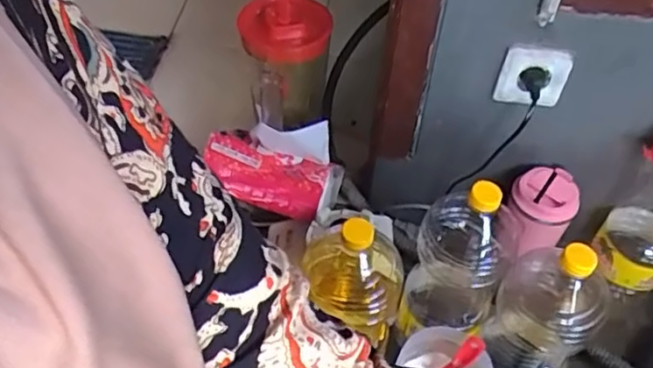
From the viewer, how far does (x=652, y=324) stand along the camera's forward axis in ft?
2.951

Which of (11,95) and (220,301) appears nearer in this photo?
(11,95)

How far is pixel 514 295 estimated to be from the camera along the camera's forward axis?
681mm

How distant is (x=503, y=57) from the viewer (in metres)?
0.713

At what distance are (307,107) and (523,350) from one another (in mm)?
481

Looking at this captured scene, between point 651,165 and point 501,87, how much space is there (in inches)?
8.48

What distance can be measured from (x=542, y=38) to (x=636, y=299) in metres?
0.411

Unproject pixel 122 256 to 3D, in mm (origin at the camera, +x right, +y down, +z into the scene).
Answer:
(-55, 19, 168)

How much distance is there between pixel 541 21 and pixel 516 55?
0.048 metres

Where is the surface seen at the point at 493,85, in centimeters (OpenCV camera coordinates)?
(20.2, -12.0, 76.0)

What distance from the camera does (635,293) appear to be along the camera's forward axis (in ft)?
2.819

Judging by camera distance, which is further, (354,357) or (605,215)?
(605,215)

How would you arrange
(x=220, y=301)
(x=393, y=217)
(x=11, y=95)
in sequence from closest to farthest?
(x=11, y=95) < (x=220, y=301) < (x=393, y=217)

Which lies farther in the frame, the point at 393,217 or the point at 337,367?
the point at 393,217

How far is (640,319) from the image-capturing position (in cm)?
87.9

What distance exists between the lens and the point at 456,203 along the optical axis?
2.332 ft

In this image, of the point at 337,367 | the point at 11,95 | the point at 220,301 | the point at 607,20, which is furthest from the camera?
the point at 607,20

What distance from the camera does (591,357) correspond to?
0.815 meters

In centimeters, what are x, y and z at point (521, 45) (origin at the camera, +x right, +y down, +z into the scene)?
(21.6, -15.4, 69.3)

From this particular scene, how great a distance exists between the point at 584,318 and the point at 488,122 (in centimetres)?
28.8

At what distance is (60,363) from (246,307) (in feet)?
0.290

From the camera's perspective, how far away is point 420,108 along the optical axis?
782 millimetres

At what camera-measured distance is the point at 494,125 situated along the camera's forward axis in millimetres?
791
